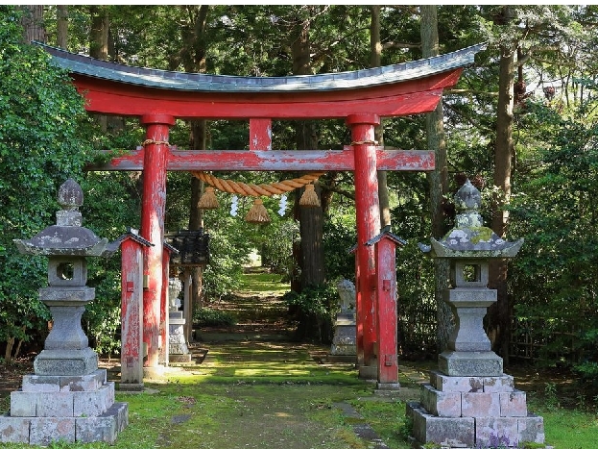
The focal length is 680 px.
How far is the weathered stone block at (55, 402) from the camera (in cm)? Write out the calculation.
Edges: (37, 404), (73, 404)
Physical size ≈ 35.4 cm
Size in the image = 73 - 37 = 36 px
Depth = focal length · physical size / size in the image = 680 · 35.4 / 36 = 668.7 cm
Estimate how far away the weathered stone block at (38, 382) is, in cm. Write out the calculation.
Edges: (21, 385), (58, 385)
Physical size ≈ 37.4 cm
Size in the image = 58 - 21 = 37 px
Depth = focal length · physical size / size in the image = 680 · 37.4 / 37 = 687.4 cm
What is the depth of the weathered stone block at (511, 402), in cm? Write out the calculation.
Edges: (499, 403), (526, 403)
Physical size ≈ 26.8 cm
Size in the image = 526 - 499 = 27 px
Depth = focal length · physical size / size in the image = 680 · 26.8 / 27 = 675.0 cm
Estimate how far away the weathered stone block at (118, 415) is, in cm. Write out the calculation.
Edges: (118, 402), (118, 432)
Physical size ≈ 32.8 cm
Size in the image = 432 - 402 = 30 px
Depth = focal length · physical size / size in the image = 680 · 32.8 / 30 = 743.5 cm
